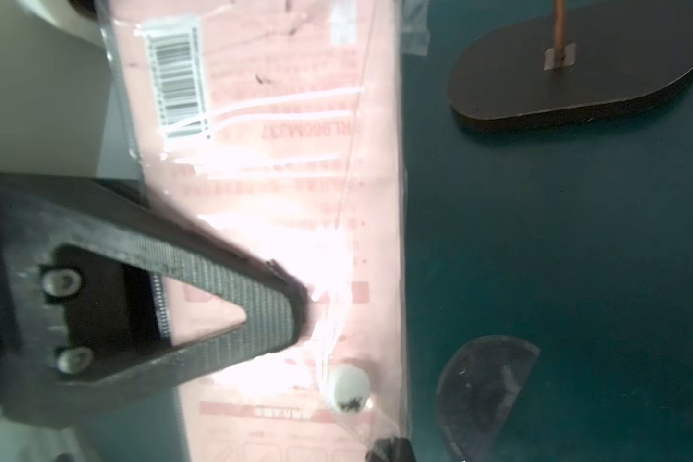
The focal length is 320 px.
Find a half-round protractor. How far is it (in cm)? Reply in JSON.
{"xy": [484, 398], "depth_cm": 24.9}
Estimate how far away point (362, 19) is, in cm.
8.4
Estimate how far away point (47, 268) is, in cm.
8.1
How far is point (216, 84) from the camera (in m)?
0.086
